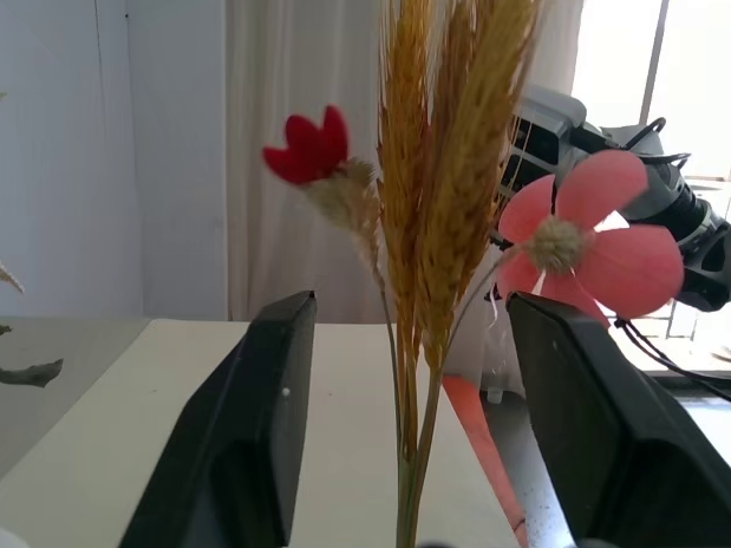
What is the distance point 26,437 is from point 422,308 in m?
0.49

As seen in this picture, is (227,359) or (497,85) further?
(497,85)

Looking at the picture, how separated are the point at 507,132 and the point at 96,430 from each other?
49.7 cm

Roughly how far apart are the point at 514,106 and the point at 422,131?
0.80 inches

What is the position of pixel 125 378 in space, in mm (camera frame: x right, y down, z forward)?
(-287, 126, 554)

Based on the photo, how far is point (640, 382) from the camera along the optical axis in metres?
0.07

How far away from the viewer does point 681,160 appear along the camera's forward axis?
0.34m

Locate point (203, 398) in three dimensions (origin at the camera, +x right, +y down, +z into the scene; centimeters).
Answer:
(-2.3, 1.8, 6.6)

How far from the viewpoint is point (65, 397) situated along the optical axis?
0.50m

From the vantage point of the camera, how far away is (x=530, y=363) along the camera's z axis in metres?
0.09

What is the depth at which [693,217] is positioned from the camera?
1.155 feet

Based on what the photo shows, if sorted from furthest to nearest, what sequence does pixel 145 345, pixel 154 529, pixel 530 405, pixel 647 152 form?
pixel 145 345
pixel 647 152
pixel 530 405
pixel 154 529

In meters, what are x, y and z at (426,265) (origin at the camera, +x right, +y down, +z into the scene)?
(0.014, -0.002, 0.104)

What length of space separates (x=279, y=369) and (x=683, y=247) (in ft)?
1.29

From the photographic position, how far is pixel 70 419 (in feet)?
1.53

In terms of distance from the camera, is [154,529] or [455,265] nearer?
[154,529]

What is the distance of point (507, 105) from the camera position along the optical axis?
0.10 metres

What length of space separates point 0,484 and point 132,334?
1.041ft

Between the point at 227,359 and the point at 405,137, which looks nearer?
the point at 227,359

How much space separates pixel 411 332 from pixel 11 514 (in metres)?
0.40

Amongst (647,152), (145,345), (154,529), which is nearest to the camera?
(154,529)

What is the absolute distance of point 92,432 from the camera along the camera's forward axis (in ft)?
1.47

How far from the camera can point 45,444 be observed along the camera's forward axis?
0.43 metres
